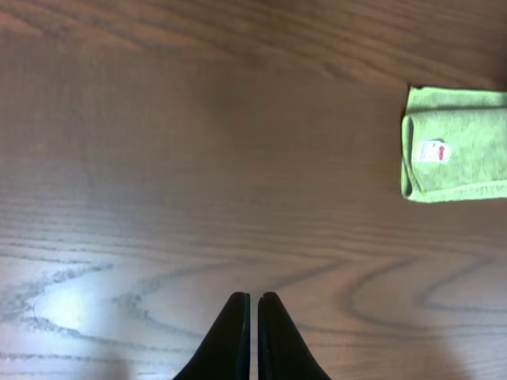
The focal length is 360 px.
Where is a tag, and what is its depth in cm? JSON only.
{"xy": [435, 151], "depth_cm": 38.2}
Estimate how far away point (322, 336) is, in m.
0.362
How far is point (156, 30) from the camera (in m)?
0.292
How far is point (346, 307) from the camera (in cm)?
36.7
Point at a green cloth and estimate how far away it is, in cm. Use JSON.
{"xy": [495, 128], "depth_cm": 40.4}
